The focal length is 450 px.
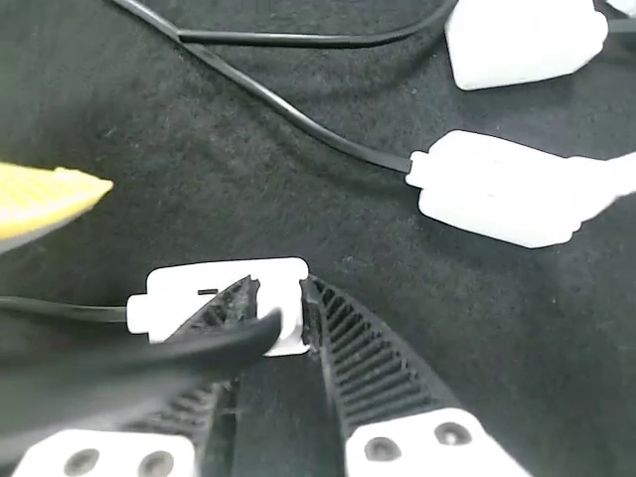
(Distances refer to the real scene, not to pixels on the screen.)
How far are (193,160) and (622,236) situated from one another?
6.30 inches

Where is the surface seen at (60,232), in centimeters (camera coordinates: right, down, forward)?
(-8.4, 0.0, 15.1)

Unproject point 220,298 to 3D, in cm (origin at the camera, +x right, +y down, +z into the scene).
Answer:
(-2.5, 1.8, 12.1)

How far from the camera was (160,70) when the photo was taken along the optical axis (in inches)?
6.37

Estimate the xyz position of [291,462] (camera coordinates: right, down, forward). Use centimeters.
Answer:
(-0.7, 7.5, 14.9)

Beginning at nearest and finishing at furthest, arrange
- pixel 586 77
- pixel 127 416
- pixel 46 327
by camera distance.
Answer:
1. pixel 127 416
2. pixel 46 327
3. pixel 586 77

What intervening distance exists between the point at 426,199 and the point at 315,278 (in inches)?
1.87

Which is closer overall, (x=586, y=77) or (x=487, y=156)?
(x=487, y=156)

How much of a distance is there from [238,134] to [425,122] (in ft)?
0.226

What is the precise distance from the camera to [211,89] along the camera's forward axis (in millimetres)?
162

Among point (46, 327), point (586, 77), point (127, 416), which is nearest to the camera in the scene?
point (127, 416)

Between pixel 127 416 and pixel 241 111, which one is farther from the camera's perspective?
pixel 241 111

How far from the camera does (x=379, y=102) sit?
16.7 cm

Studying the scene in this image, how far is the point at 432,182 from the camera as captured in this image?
0.147 meters

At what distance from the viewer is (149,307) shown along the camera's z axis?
12.7 centimetres

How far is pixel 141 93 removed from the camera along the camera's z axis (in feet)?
0.525

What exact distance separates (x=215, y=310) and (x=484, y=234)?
0.098 meters

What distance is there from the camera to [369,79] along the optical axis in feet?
0.553

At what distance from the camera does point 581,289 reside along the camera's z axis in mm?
164

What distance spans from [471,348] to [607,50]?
13.0cm

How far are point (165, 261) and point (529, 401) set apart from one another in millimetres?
134

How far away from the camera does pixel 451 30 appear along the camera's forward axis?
0.551ft

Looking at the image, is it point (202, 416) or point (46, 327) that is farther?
point (46, 327)
